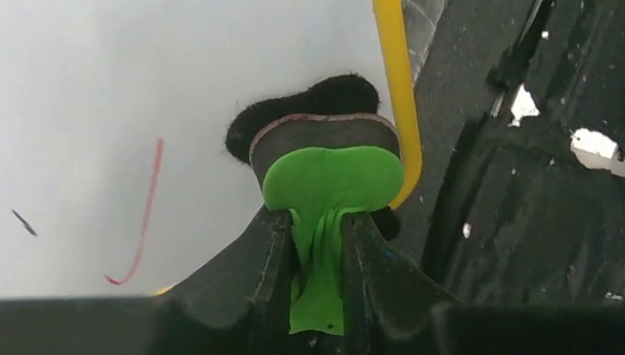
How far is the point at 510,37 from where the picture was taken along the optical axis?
174 mm

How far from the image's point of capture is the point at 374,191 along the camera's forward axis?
125 millimetres

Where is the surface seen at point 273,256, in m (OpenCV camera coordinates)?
(-0.007, 0.015, 0.101)

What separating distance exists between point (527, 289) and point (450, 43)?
89 mm

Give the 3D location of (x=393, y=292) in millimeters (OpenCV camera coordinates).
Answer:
(13, 18, 83)

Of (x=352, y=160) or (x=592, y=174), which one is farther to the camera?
(x=592, y=174)

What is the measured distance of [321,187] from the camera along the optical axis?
0.123 m

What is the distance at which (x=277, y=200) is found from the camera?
124 mm

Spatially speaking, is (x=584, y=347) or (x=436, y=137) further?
(x=436, y=137)

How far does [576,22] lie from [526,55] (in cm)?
2.1

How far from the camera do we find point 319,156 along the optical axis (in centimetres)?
11.9

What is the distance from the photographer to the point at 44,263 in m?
0.175

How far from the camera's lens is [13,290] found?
17.7 cm

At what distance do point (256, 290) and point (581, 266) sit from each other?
5.46 inches

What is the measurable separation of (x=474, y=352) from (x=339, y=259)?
0.096 metres

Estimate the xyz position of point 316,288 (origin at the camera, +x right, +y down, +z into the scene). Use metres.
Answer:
(0.001, 0.027, 0.130)

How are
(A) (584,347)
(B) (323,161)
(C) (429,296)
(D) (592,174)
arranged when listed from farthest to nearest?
(D) (592,174)
(B) (323,161)
(C) (429,296)
(A) (584,347)

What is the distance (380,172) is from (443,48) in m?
0.072

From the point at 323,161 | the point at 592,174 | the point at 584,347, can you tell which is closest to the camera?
the point at 584,347

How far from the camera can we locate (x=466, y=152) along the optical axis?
0.178 meters

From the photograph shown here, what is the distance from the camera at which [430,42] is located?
0.564ft
